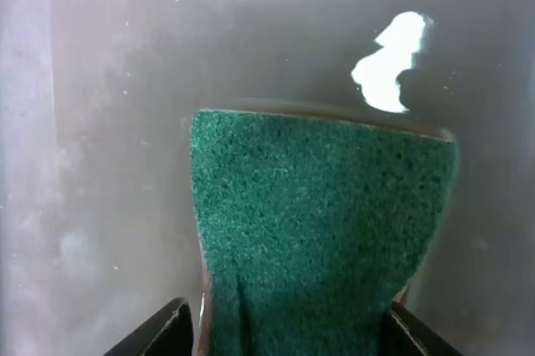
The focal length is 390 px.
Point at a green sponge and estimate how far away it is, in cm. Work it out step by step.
Location: (322, 190)
Edge pixels: (204, 253), (423, 253)
Size in the image = 423 - 204 = 219 px
Actual size: about 4.7 cm
Depth = focal length * actual size / size in the image = 390 * 4.7 / 219 = 8.4 cm
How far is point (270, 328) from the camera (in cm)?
8.5
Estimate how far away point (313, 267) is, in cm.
8.2
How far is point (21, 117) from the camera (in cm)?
11.6
